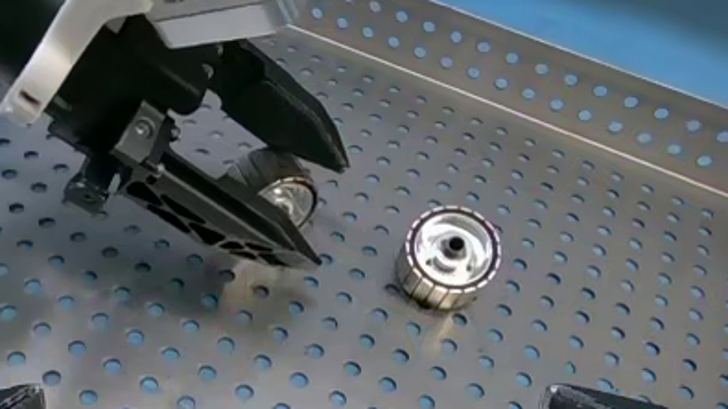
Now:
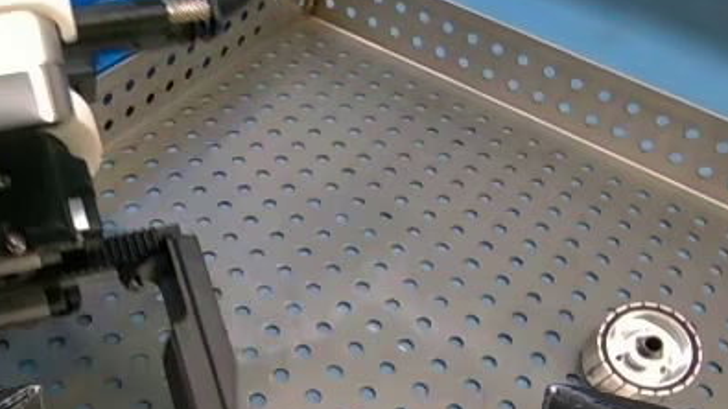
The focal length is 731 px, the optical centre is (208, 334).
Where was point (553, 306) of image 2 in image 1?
[369, 223]
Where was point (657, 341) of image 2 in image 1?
[459, 241]
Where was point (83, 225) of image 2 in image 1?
moved
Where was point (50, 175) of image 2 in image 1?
moved
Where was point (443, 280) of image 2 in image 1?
hidden
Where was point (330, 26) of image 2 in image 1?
out of view
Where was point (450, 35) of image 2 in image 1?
out of view
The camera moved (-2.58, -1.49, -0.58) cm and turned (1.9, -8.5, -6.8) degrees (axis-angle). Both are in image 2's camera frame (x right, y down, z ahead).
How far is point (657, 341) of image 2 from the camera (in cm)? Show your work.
Match in image 1: (459, 241)
Lens distortion: small
Corrected for the turn = (459, 241) rotated by (-1.9, 8.5, 6.8) degrees = (595, 299)
Disparity in x = 595 - 657 = -62 px
Pixels from centre = 595 - 208 = 387 px
Depth = (focal length * move right - pixels from centre * move ahead) / disparity = (731 * (-2.58) - 387 * (-0.58)) / (-62) = (-1885.98 - (-224.46)) / (-62) = -1661.52 / (-62) = 26.8 cm
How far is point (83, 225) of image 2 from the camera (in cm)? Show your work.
Match in image 1: it moved, so can't triangulate
Depth: about 16.1 cm
